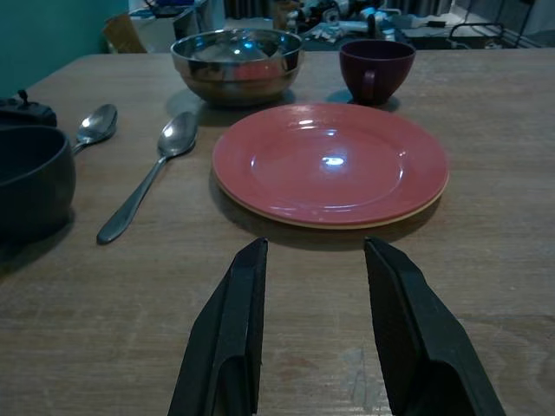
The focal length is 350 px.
From the lens, the surface at x=215, y=243 is about 25.9 centimetres away.
Comparing the surface at x=369, y=62 with the pink plate at pixel x=329, y=160, the nearer to the camera is the pink plate at pixel x=329, y=160.
The surface at x=162, y=151 sits 36.3 centimetres from the camera.
Along the optical axis, the surface at x=484, y=134 is offset behind the surface at x=343, y=402 by 21.3 centimetres.
